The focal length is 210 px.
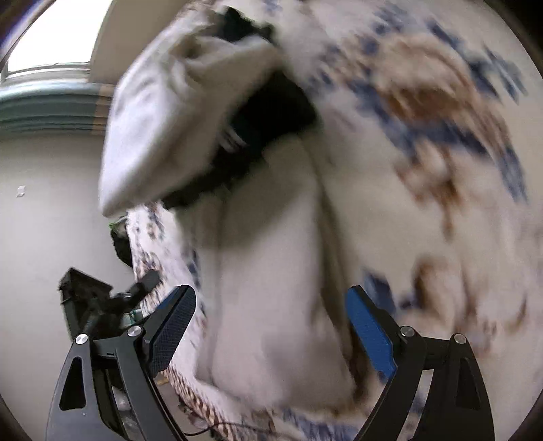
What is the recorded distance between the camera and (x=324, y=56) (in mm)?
162

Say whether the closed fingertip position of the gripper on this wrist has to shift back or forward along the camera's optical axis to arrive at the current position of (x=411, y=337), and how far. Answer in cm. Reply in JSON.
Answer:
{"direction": "back", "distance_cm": 7.2}

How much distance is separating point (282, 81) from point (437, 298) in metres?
0.24

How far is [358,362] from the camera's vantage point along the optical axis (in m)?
0.16

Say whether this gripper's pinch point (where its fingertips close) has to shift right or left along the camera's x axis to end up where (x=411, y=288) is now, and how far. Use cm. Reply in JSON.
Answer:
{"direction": "right", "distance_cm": 11.0}

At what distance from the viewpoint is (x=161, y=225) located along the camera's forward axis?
0.47m

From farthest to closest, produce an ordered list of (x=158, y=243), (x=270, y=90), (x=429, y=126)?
(x=158, y=243) → (x=270, y=90) → (x=429, y=126)

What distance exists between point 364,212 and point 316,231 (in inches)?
1.76

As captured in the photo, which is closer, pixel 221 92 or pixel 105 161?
pixel 221 92

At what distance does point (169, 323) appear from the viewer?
0.07 m

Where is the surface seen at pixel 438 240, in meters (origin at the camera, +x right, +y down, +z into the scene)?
(0.124, 0.007, 0.119)

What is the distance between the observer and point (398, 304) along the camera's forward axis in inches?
5.56

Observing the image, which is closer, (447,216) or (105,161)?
(447,216)

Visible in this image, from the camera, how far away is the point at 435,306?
0.387 feet

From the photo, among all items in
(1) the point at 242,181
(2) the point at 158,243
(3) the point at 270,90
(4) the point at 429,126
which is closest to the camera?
(4) the point at 429,126

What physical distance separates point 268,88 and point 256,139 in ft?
0.20

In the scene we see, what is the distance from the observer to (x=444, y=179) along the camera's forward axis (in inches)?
4.38

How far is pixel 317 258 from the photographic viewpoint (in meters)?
0.17

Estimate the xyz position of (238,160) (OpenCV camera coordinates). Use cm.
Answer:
(-3.9, -8.2, 23.4)

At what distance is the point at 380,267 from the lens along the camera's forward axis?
0.505 feet

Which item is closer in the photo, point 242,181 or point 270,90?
point 270,90

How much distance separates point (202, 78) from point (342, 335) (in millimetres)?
255

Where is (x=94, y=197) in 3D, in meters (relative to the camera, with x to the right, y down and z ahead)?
(-1.714, -0.316, 1.474)

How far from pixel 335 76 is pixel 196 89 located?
5.36 inches

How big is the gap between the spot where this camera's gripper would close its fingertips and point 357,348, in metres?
0.12

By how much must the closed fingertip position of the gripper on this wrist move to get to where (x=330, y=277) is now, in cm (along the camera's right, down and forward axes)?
(5.3, 0.6, 5.1)

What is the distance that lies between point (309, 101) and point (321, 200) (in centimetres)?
10.7
